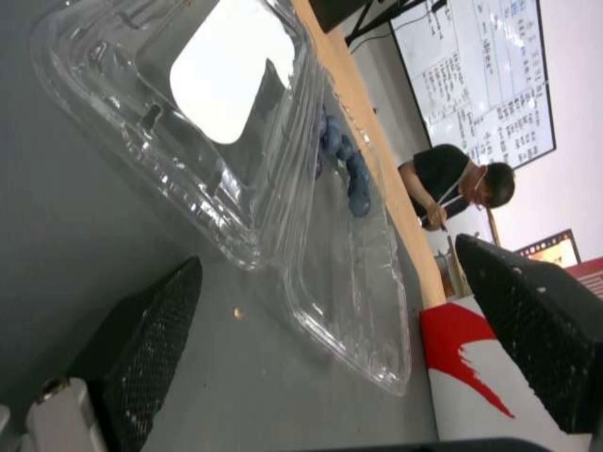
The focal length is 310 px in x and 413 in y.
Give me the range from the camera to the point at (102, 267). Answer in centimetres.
9.3 centimetres
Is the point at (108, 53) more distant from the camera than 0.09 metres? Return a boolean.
true
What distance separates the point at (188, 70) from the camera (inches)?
6.0 inches
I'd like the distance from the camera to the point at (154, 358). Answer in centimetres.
8.2 centimetres
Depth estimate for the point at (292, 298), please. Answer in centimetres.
17.7 centimetres
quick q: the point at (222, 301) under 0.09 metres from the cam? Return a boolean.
false
